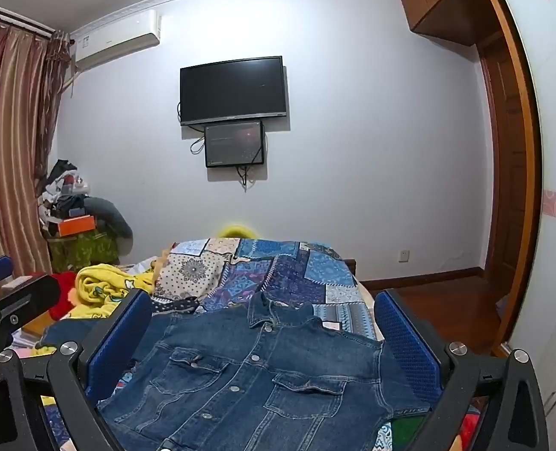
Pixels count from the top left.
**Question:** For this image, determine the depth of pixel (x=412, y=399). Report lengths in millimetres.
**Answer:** 307 mm

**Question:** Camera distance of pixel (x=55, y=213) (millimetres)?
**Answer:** 1291 mm

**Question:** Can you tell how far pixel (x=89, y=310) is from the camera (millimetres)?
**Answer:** 583 mm

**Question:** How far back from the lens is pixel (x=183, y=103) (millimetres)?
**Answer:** 1488 mm

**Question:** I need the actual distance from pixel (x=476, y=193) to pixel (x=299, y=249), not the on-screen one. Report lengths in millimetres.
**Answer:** 1716 mm

